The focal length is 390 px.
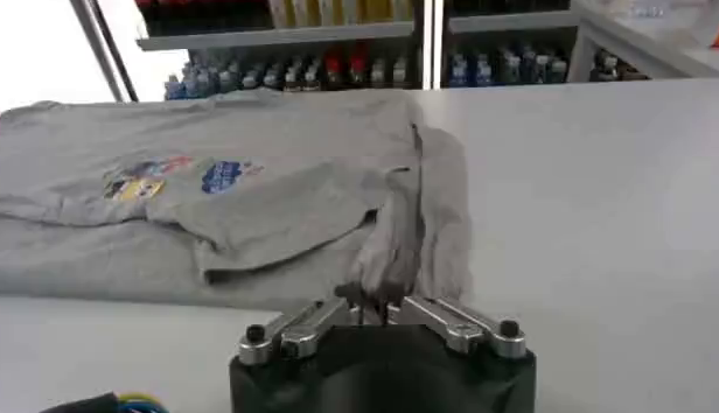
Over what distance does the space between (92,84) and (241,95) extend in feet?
6.866

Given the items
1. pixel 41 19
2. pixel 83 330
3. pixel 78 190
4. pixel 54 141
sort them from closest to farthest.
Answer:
pixel 83 330
pixel 78 190
pixel 54 141
pixel 41 19

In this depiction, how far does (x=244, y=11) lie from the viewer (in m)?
1.188

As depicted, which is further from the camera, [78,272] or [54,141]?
[54,141]

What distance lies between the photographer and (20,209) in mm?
348

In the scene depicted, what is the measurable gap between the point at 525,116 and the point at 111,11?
2146mm

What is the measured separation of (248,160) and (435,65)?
0.868 metres

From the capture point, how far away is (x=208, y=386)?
196mm

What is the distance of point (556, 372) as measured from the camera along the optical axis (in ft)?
0.615

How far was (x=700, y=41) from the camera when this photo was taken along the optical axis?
1.922ft

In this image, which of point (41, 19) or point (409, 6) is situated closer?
point (409, 6)

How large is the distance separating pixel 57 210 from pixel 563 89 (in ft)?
1.808

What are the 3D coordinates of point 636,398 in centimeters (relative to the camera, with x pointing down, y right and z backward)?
(8.8, 12.8, -17.5)

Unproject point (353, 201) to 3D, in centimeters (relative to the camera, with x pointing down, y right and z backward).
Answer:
(-0.4, -0.5, -30.8)

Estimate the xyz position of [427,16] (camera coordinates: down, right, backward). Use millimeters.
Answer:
(-503, 182, -1027)

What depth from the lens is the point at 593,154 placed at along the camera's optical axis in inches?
13.57

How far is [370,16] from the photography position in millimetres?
1147

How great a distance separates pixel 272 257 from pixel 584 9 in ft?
3.062

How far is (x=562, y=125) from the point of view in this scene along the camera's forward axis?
0.393 metres

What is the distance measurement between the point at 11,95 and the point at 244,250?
9.095 ft

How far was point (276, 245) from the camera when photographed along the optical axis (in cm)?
27.6

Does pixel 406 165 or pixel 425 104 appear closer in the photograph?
pixel 406 165

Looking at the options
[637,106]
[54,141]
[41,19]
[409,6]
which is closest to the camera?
[637,106]
